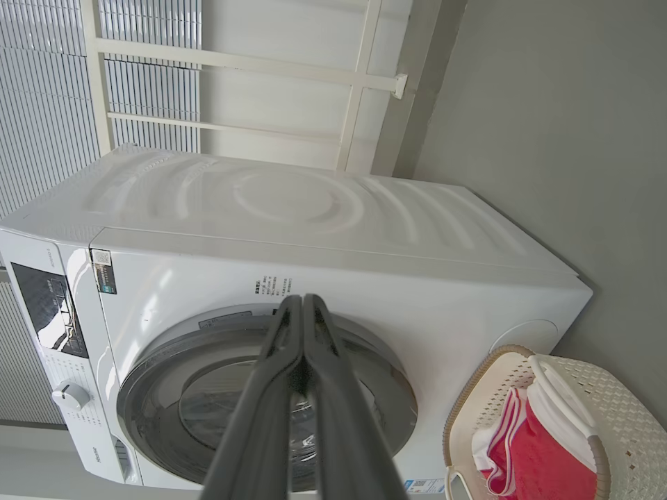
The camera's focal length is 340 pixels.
Checking: how far is the surface at (343, 31) from my camera right now? Answer: approx. 1.207 metres
If I'm looking through this camera, how far away is the basket at (627, 417)? Answer: approx. 0.404 metres
depth of the surface at (410, 98) relative to the surface at (470, 139), how much more Answer: approx. 0.230 metres
